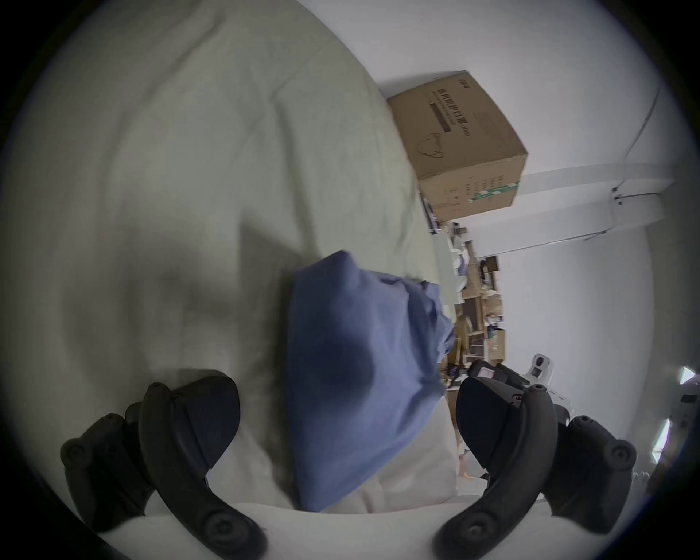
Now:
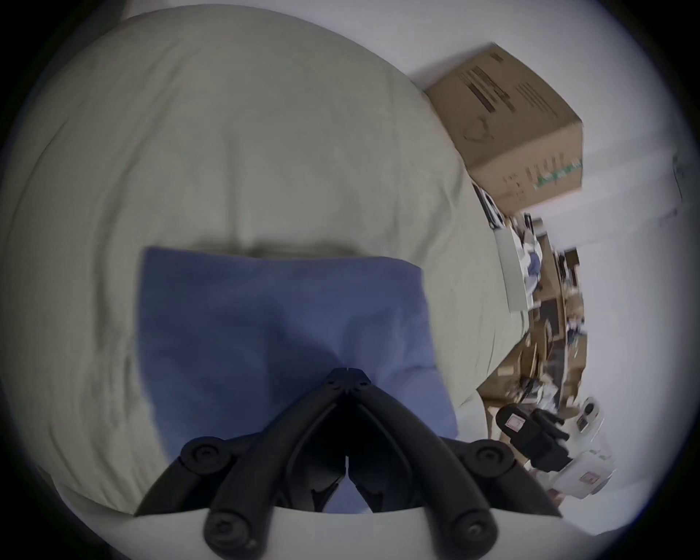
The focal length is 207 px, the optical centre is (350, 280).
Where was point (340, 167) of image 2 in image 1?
[354, 166]
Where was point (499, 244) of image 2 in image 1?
[436, 246]
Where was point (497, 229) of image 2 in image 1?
[434, 233]
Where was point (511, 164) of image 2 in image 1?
[455, 180]
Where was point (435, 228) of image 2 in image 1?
[404, 229]
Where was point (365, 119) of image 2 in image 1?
[361, 124]
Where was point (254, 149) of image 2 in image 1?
[300, 128]
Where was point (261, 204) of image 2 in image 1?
[312, 184]
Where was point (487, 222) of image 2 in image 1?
[428, 227]
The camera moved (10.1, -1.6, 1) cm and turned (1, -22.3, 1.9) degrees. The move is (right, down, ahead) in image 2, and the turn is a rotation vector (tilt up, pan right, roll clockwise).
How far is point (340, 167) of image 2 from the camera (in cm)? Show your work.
Same point in image 1: (354, 166)
Lens distortion: too large to triangulate
Estimated depth ≈ 21.0 cm
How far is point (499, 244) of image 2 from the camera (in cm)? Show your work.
Same point in image 1: (436, 246)
Lens distortion: too large to triangulate
Estimated depth ≈ 56.2 cm
